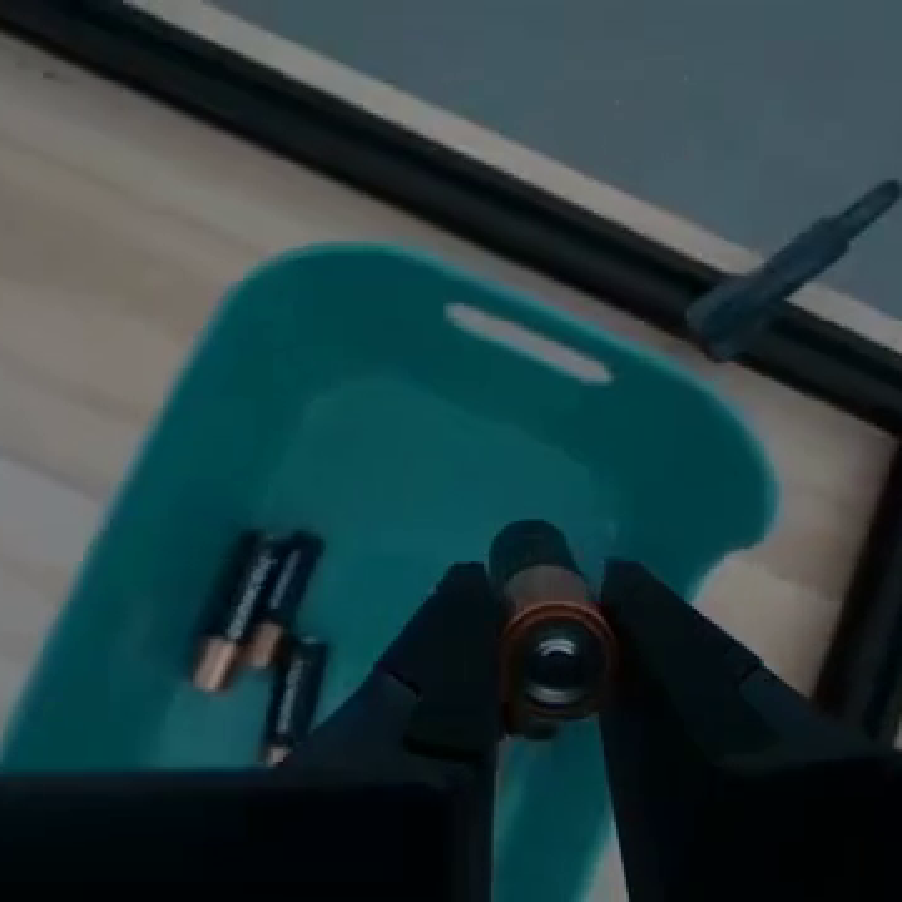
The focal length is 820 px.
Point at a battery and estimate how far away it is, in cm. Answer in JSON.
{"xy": [301, 552], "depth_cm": 25.2}
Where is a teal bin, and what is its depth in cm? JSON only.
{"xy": [407, 412], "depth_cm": 27.0}
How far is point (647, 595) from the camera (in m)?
0.092
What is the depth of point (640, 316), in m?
0.282
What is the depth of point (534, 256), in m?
0.278
